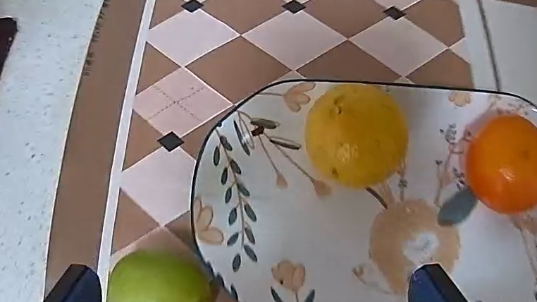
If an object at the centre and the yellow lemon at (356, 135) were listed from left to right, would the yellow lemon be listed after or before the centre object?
After
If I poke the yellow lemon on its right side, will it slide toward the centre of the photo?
Yes
